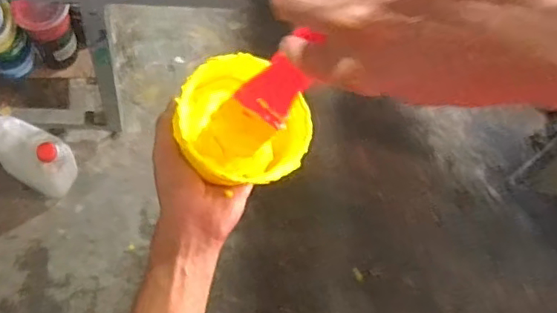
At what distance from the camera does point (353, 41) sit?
0.284m

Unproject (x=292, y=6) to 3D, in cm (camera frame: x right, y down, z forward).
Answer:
(0.7, -8.1, 30.3)

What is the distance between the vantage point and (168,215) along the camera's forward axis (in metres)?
0.511

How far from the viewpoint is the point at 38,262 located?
51.29 inches

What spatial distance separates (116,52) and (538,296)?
1212 millimetres

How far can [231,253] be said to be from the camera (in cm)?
141.0

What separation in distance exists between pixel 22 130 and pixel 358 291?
88.6 cm

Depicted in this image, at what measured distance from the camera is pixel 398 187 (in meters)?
1.546

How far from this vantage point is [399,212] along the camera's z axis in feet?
5.039

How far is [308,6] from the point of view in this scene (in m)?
0.297

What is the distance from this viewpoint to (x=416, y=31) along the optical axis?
11.05 inches

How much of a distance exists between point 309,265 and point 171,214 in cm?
98.7

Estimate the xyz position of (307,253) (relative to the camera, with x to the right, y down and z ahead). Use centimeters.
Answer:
(5.5, 23.2, 146.5)

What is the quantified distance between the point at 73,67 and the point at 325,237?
0.763 m

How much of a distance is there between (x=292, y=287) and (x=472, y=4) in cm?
123.7

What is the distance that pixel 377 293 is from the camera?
147.8 cm

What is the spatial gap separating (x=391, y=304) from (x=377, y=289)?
43 mm

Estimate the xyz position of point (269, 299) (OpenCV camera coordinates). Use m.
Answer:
(-0.034, 0.341, 1.432)
